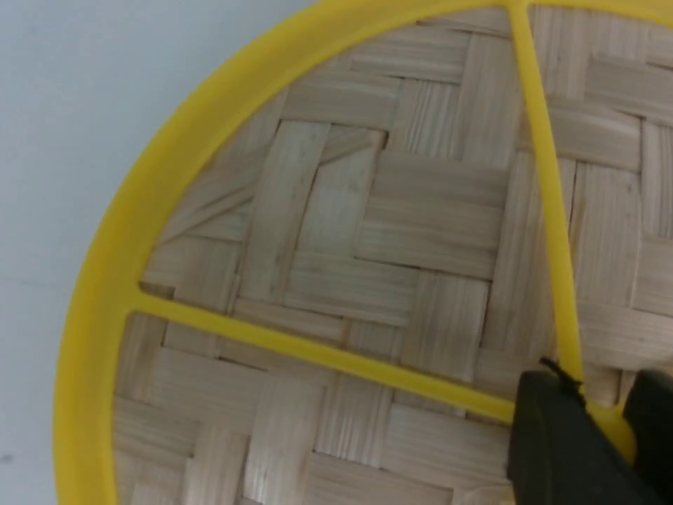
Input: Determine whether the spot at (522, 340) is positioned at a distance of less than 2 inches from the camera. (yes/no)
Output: No.
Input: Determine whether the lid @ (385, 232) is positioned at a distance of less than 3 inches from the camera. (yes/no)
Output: No.
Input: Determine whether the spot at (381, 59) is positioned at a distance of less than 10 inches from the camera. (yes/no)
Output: Yes.
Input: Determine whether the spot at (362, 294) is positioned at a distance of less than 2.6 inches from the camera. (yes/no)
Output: No.
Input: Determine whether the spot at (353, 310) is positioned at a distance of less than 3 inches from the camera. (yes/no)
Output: No.
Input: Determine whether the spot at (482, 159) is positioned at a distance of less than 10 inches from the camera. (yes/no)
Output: Yes.
